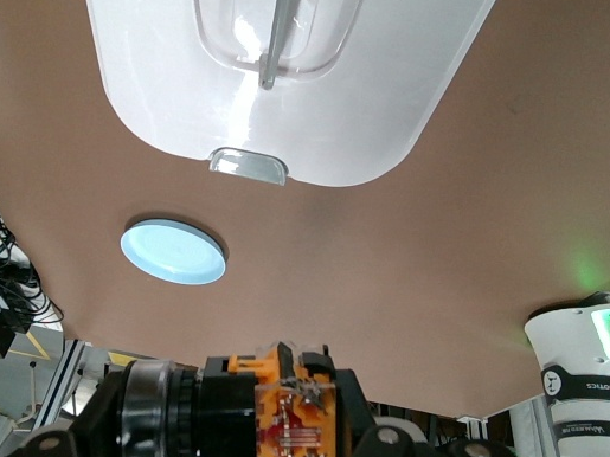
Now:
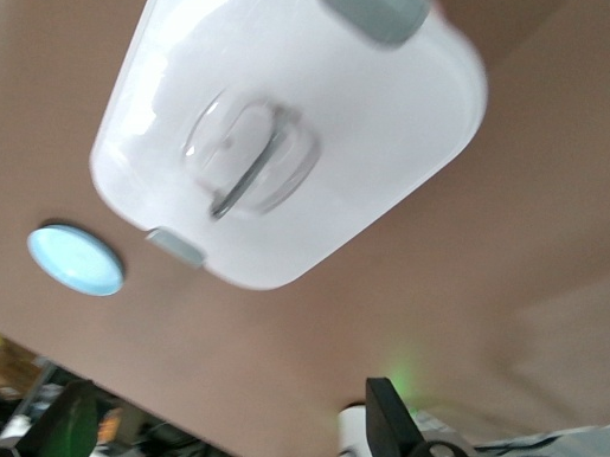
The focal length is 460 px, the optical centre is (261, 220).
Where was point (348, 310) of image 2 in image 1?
[494, 195]
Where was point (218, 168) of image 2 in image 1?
[248, 22]
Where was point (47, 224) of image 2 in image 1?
[131, 225]
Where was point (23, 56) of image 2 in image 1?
[21, 42]
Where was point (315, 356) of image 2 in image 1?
[470, 269]
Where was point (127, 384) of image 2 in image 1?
hidden
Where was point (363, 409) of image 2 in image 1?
[551, 313]
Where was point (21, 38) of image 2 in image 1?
[10, 21]
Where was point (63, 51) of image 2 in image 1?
[53, 13]
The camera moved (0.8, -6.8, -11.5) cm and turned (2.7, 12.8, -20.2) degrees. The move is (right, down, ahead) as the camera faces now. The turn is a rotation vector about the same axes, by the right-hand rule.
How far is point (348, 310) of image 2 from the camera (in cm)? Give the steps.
In image 1: (494, 195)
Lens distortion: small
Corrected for the turn = (494, 195) rotated by (-2.7, -12.8, 20.2) degrees = (370, 276)
Shift in y = 276 - 310 = -34 px
Pixels from centre = 276 - 220 = 56 px
Depth = (focal length * move down - pixels from centre * move ahead) / shift = (460 * (-6.8) - 56 * (-11.5)) / (-34) = (-3128 - (-644)) / (-34) = -2484 / (-34) = 73.1 cm
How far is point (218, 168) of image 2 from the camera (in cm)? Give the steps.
In image 1: (248, 22)
Lens distortion: small
Corrected for the turn = (248, 22) rotated by (-2.7, -12.8, 20.2) degrees = (213, 34)
Shift in y = 34 - 168 = -134 px
Pixels from centre = 34 - 220 = -186 px
Depth = (focal length * move down - pixels from centre * move ahead) / shift = (460 * (-6.8) - (-186) * (-11.5)) / (-134) = (-3128 - 2139) / (-134) = -5267 / (-134) = 39.3 cm
